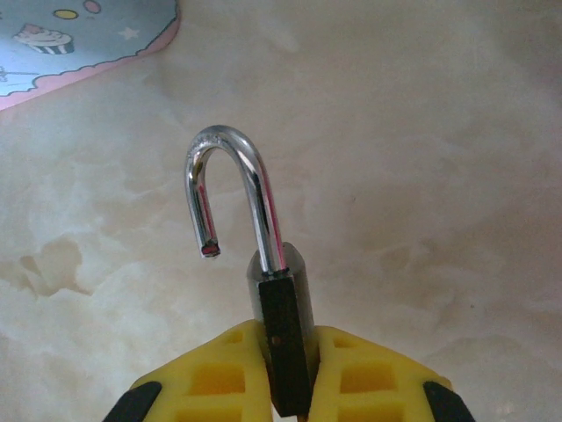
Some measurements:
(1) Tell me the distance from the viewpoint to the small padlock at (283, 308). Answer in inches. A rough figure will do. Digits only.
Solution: 3
